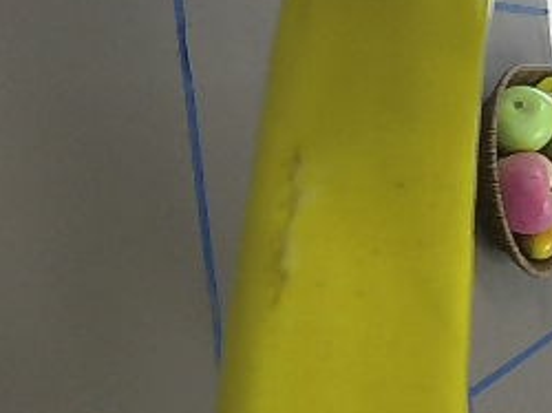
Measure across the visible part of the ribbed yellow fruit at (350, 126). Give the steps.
Actual size ≈ 3.6 cm
Opposite edges: (264, 120), (475, 135)
Apparent size = √((475 − 264)² + (135 − 120)²) = 212 px
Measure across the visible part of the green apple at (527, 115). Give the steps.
Actual size ≈ 6.8 cm
Opposite edges: (527, 87), (527, 151)
Apparent size = 151 − 87 = 64 px
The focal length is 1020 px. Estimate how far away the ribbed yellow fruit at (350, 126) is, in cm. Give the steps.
Depth = focal length × actual size ÷ apparent size = 1020 × 3.6 ÷ 212 = 17.3 cm
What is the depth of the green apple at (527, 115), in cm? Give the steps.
Depth = focal length × actual size ÷ apparent size = 1020 × 6.8 ÷ 64 = 108.4 cm
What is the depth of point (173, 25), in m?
0.682
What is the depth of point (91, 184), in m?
0.604
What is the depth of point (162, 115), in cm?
66.5
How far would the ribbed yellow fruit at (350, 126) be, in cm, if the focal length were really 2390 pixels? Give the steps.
Depth = focal length × actual size ÷ apparent size = 2390 × 3.6 ÷ 212 = 40.6 cm
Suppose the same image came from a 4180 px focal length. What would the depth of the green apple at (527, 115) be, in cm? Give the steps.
Depth = focal length × actual size ÷ apparent size = 4180 × 6.8 ÷ 64 = 444.1 cm
